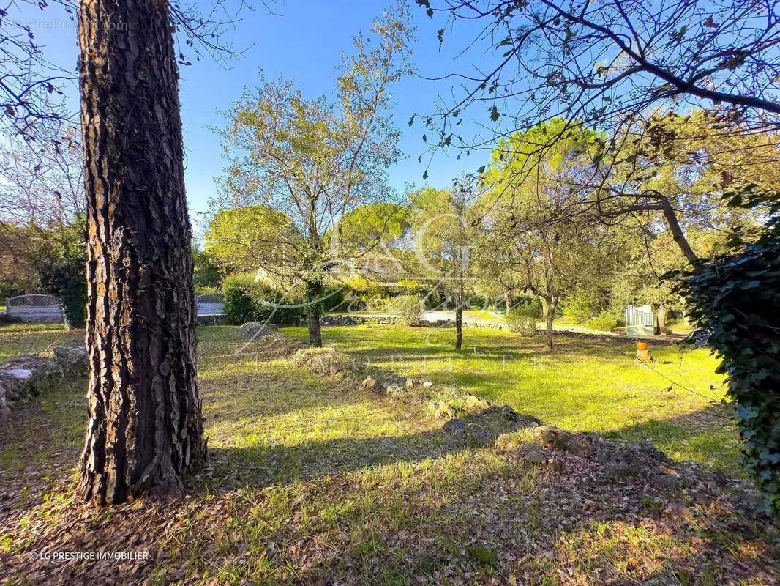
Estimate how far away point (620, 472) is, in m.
2.709
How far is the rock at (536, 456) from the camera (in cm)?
304.1
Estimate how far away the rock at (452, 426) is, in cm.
407.0
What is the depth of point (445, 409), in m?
4.578
